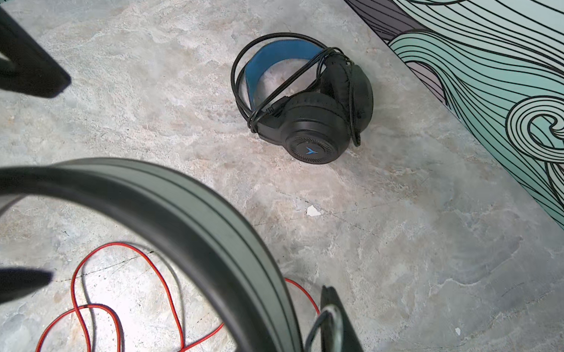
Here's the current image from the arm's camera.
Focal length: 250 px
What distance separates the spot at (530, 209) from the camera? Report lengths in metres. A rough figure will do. 0.40
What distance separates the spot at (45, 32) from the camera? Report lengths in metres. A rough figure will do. 0.41
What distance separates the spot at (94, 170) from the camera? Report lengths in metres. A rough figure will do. 0.07
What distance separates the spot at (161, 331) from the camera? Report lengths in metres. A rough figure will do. 0.32
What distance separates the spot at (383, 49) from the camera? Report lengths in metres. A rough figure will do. 0.46
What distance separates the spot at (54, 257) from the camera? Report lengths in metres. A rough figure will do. 0.34
